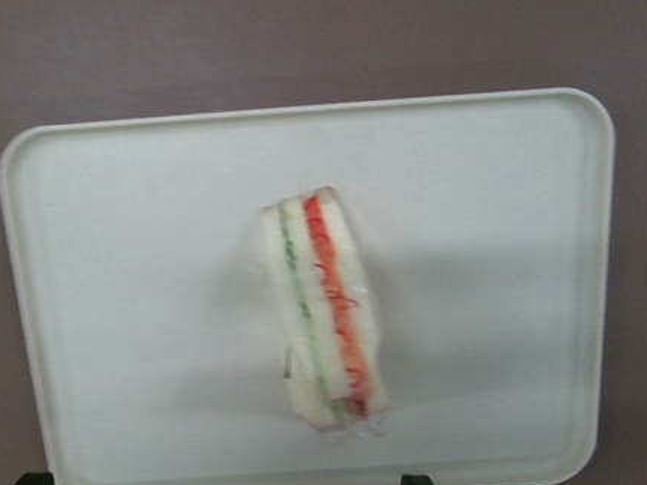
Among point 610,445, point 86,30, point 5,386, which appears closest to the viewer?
point 86,30

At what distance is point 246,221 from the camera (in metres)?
0.374

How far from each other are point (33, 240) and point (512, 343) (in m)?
0.324

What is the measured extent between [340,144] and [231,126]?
0.068 metres

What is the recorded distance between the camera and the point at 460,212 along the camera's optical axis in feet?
1.259

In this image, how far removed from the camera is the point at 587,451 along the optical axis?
1.351 ft

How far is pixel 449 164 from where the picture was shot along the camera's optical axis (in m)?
0.379

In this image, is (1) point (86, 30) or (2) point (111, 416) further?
(2) point (111, 416)

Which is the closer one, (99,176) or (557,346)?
(99,176)

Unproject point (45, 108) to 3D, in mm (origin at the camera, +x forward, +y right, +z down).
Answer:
(355, -172, -83)

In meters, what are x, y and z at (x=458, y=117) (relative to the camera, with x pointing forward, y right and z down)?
(0.375, 0.082, -0.076)

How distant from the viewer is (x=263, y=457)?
0.397 metres

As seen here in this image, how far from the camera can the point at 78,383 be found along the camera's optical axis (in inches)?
14.95

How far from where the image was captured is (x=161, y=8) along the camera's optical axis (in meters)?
0.354

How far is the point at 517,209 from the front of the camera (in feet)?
1.267

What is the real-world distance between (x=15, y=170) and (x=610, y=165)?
1.222 ft

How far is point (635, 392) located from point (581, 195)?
144 millimetres

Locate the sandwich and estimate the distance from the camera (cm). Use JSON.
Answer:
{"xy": [323, 311], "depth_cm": 32.0}
